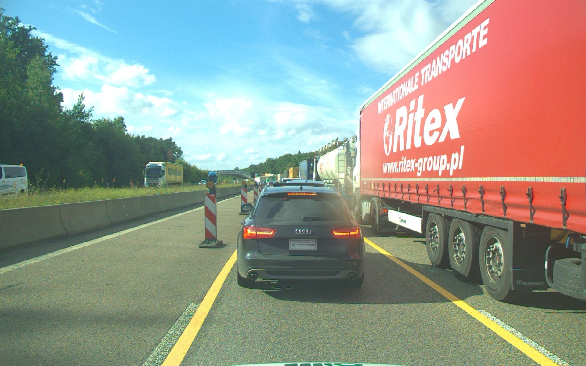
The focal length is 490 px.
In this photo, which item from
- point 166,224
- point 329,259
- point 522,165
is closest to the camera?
point 522,165

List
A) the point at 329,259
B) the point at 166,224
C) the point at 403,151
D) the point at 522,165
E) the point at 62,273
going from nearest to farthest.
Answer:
the point at 522,165 → the point at 329,259 → the point at 62,273 → the point at 403,151 → the point at 166,224

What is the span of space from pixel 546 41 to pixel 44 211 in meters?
11.7

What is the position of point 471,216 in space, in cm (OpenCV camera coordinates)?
(256, 51, 726)

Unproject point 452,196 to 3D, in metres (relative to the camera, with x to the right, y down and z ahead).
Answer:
(2.54, 0.26, 8.09)

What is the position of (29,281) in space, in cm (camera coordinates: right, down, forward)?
(-406, 146, 746)

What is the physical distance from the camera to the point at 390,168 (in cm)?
1271

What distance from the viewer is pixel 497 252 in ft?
21.7

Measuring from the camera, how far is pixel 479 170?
6.96m

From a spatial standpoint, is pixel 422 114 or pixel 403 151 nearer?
pixel 422 114

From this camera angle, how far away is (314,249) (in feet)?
20.9

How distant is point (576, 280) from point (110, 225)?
14.8 metres

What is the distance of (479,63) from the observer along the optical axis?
23.0 feet

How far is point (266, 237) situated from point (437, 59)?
4.78 metres

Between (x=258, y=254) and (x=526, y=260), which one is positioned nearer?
(x=526, y=260)

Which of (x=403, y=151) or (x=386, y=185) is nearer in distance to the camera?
(x=403, y=151)

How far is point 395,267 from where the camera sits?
352 inches

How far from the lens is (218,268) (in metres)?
8.71

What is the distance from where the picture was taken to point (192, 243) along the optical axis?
12018 mm

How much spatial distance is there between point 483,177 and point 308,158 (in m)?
50.6

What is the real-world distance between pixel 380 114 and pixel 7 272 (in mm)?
9849

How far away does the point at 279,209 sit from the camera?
263 inches

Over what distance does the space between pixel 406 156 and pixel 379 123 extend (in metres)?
3.22
